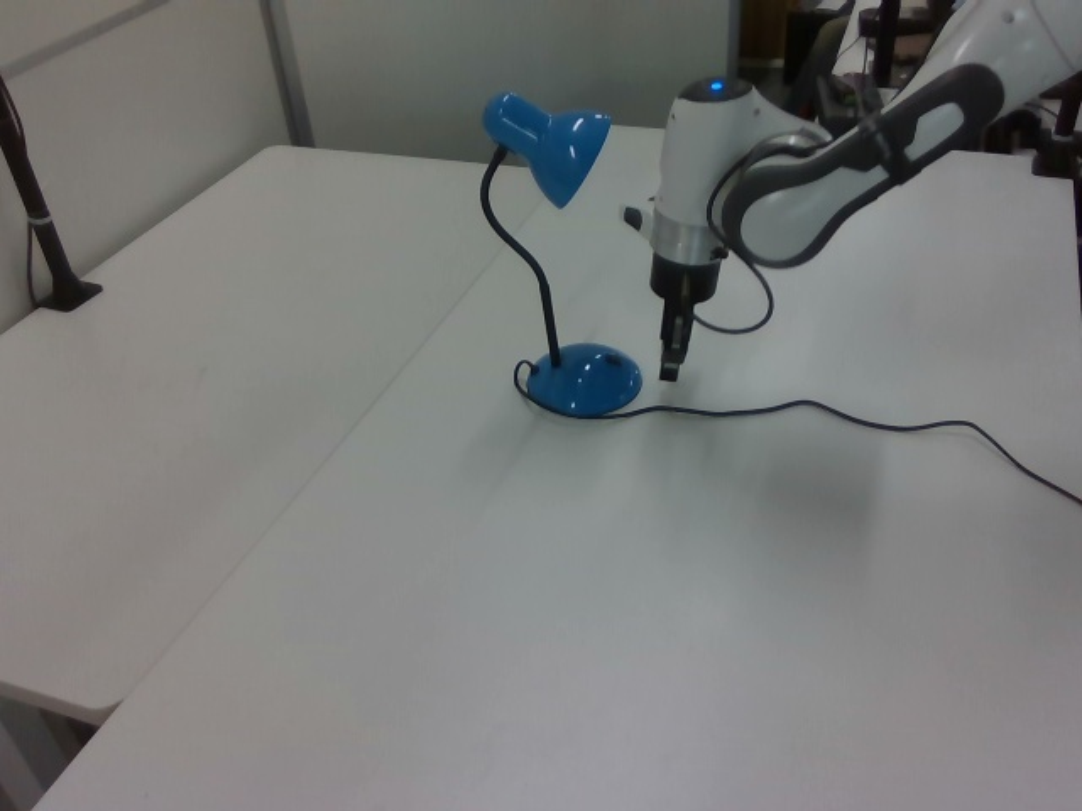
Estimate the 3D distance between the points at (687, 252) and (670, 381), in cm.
19.4
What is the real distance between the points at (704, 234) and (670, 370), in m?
0.202
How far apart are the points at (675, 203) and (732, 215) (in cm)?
10.5
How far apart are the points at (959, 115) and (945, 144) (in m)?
0.026
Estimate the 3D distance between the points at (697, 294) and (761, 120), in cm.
20.0
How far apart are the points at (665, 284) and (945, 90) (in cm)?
35.1
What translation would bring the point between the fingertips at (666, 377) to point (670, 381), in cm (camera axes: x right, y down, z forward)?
0.2, 0.4, -1.4
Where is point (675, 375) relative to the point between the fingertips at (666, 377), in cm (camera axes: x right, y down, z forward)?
0.8, -0.2, -1.3
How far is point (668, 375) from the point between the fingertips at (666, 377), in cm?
1.7
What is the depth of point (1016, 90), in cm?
86.2
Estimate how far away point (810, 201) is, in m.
0.915
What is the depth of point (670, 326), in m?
1.132
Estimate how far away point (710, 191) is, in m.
1.023
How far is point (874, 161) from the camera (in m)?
0.889
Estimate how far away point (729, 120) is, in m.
0.980
